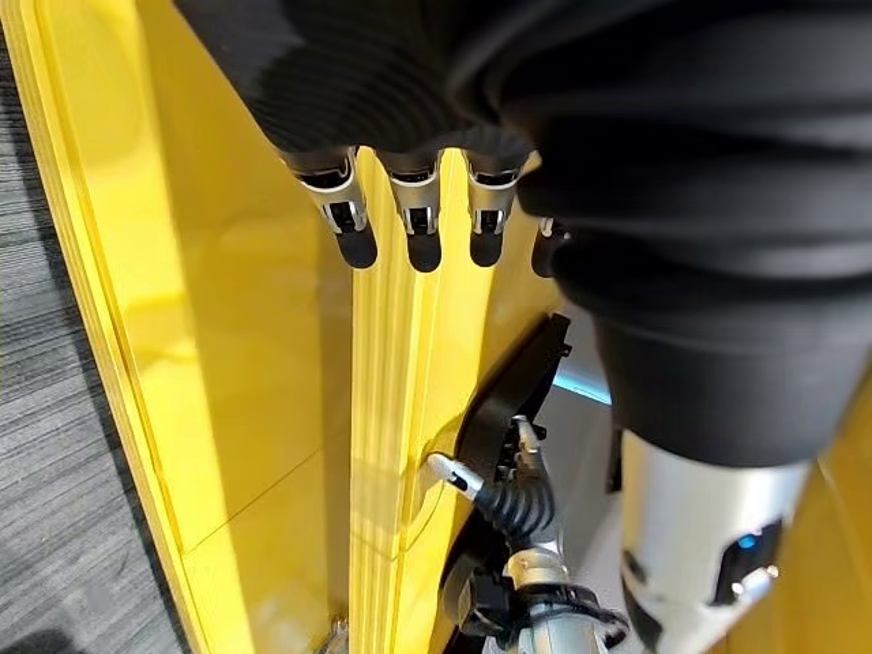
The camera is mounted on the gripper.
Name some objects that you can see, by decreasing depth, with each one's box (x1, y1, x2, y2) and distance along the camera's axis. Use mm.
black plastic part: [458, 568, 514, 636], 276 mm
black plastic part: [470, 232, 503, 267], 166 mm
black plastic part: [407, 232, 441, 272], 162 mm
black plastic part: [335, 223, 377, 270], 154 mm
black plastic part: [621, 582, 662, 653], 81 mm

